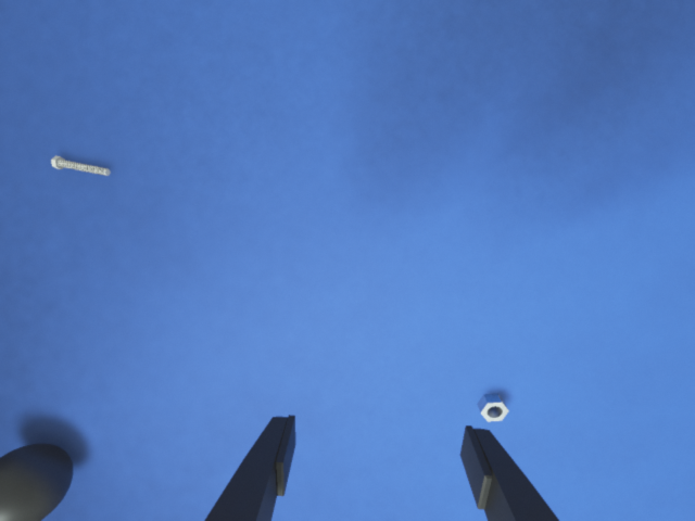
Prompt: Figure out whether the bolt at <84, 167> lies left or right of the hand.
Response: Left

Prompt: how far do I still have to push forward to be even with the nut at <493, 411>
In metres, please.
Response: About 0.101 metres

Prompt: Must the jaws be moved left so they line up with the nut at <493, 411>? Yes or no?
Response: No

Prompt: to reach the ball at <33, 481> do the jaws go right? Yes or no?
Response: No

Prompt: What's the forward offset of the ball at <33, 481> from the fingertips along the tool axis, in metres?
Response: About 0.077 metres

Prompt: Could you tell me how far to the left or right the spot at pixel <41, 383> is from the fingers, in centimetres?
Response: Left 24.8 centimetres

